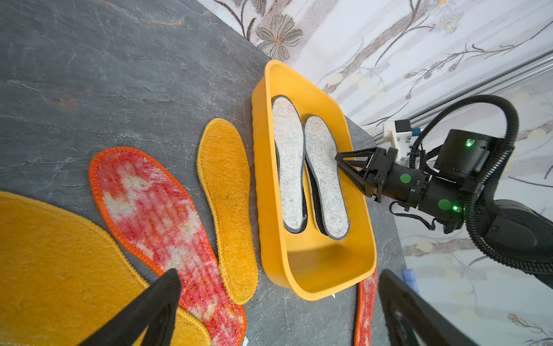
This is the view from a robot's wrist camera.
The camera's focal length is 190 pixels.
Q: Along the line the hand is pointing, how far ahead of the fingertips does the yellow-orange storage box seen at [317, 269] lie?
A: 16.1 cm
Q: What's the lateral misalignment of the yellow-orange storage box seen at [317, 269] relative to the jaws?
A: Right by 6.2 cm
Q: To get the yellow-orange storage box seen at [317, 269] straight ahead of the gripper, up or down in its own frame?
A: Down
